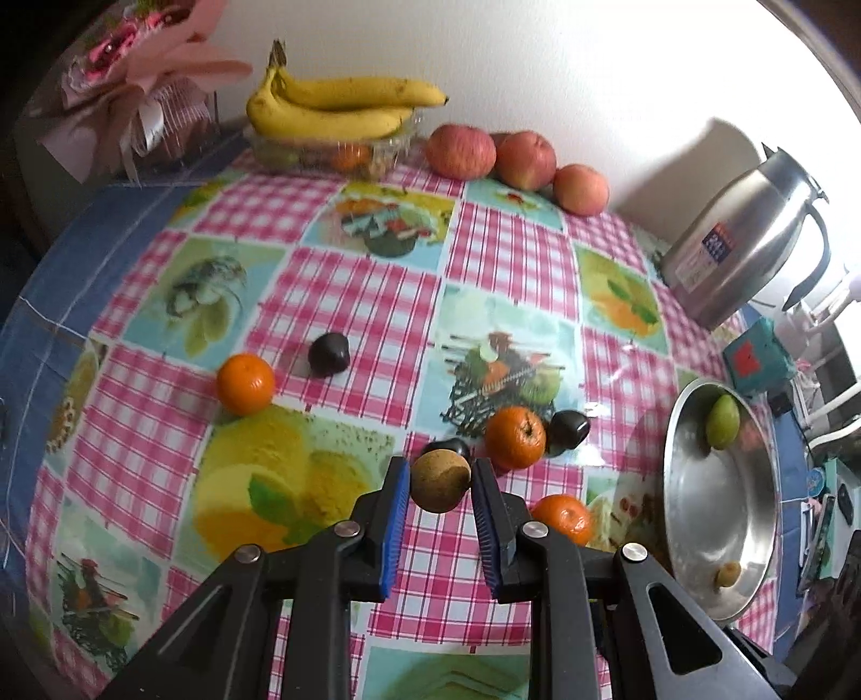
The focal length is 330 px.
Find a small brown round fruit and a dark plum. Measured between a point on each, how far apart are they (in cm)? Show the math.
Small brown round fruit: pixel (439, 481), depth: about 12.1 cm
Dark plum: pixel (329, 353), depth: about 18.9 cm
Offset in the image plane: about 8.4 cm
Depth offset = 18.9 - 12.1 = 6.8 cm
Straight-line distance = sqrt(offset in the image plane^2 + depth offset^2) = sqrt(8.4^2 + 6.8^2) = 10.8 cm
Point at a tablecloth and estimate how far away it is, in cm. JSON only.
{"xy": [377, 302], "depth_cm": 23.1}
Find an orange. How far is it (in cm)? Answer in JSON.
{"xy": [515, 438], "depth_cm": 17.7}
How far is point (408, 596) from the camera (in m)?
0.153
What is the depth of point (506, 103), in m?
0.297
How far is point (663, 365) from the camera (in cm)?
27.1
